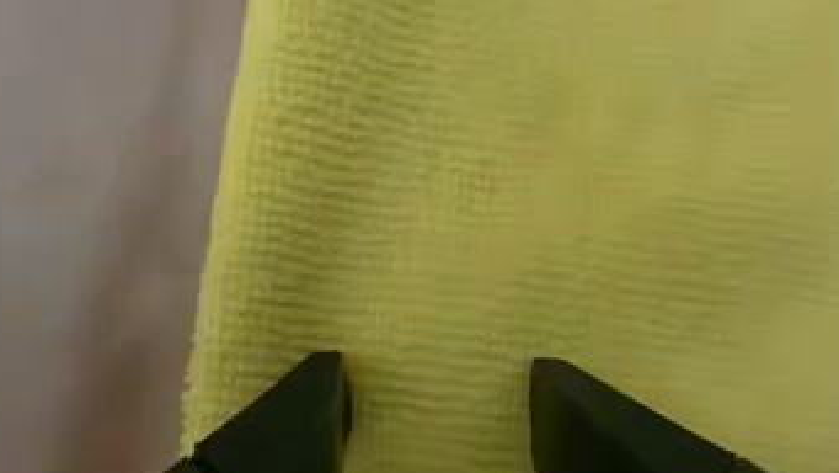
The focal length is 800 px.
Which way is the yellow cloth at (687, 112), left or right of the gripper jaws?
right
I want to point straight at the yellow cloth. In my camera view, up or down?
up
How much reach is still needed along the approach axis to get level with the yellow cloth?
0.8 inches
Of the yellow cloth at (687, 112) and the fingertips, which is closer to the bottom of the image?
the fingertips
